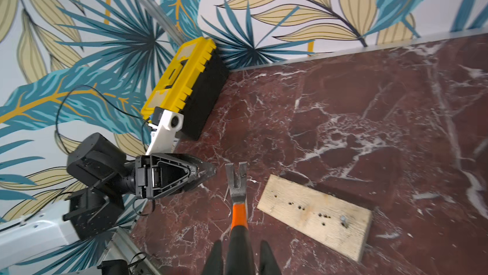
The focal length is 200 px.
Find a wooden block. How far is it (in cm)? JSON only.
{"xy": [299, 206], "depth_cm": 39.5}
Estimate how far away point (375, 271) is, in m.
0.32
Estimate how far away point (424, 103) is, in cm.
39.4
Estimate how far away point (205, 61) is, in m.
0.72
